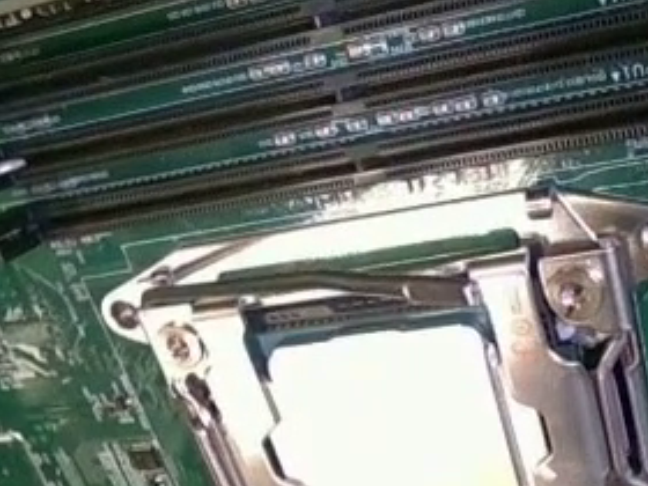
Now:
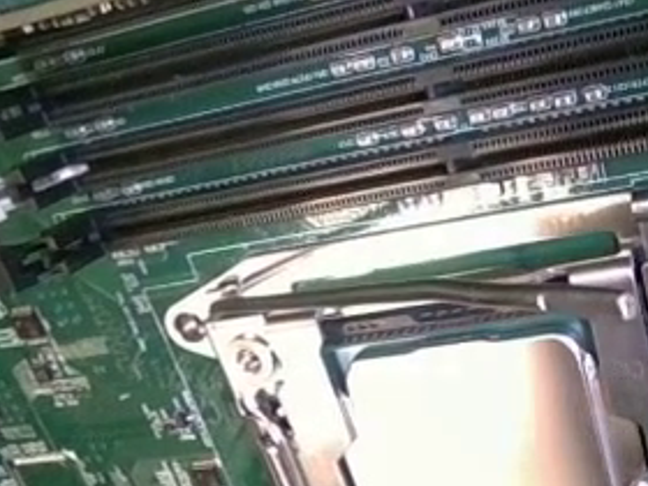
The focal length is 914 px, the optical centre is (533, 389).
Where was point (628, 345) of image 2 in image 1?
[527, 336]
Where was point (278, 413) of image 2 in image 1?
[208, 397]
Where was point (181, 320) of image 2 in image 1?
[117, 307]
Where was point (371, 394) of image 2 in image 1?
[292, 380]
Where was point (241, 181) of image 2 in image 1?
[168, 177]
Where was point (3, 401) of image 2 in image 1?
out of view
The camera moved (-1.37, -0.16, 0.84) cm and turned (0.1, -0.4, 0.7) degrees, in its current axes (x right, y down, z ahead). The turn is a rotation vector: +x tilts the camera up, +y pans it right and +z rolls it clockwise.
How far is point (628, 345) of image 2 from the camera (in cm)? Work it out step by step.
In image 1: (527, 336)
Lens distortion: small
Without the rotation = (527, 336) rotated by (-0.1, 0.4, -0.7) degrees = (533, 338)
Shift in x = 533 − 628 = -95 px
Pixels from centre = 533 − 533 = 0 px
Depth = (focal length × move right − pixels from centre × move ahead) ÷ shift = (914 × (-1.37) − 0 × 0.84) ÷ (-95) = (-1252.18 − 0) ÷ (-95) = -1252.18 ÷ (-95) = 13.2 cm
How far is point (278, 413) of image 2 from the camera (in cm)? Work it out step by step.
In image 1: (208, 397)
Lens distortion: small
Without the rotation = (208, 397) rotated by (-0.1, 0.4, -0.7) degrees = (215, 402)
Shift in x = 215 − 278 = -63 px
Pixels from centre = 215 − 533 = -318 px
Depth = (focal length × move right − pixels from centre × move ahead) ÷ shift = (914 × (-1.37) − (-318) × 0.84) ÷ (-63) = (-1252.18 − (-267.12)) ÷ (-63) = -985.06 ÷ (-63) = 15.6 cm
